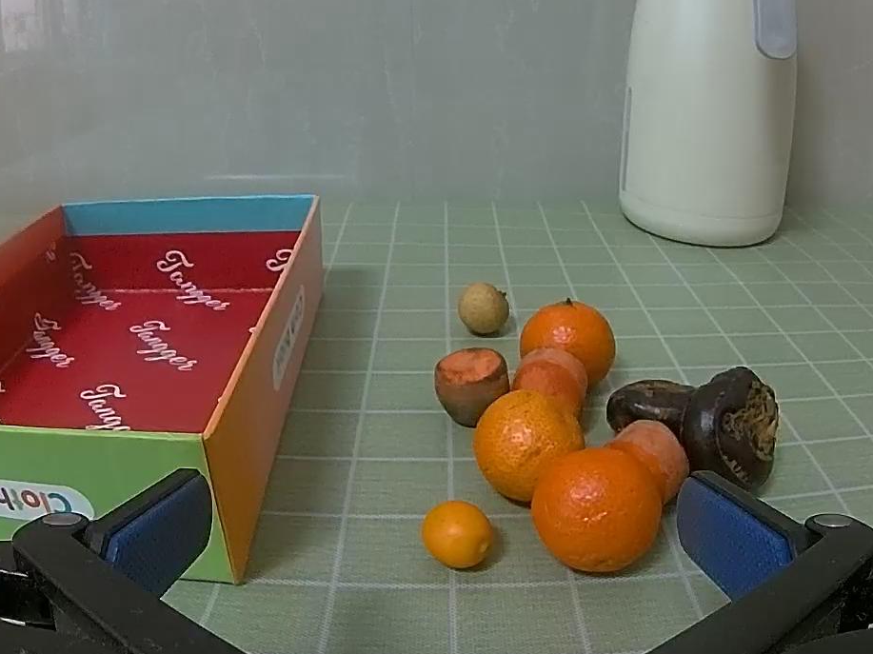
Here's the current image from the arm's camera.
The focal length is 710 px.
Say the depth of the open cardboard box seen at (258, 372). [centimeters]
25

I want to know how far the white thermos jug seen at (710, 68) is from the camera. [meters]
0.44

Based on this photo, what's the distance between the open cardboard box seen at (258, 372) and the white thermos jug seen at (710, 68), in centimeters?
37

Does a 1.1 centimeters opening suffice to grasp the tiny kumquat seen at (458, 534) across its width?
no

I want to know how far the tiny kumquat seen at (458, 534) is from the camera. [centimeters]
22

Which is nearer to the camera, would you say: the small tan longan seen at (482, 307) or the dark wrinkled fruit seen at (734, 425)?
dark wrinkled fruit

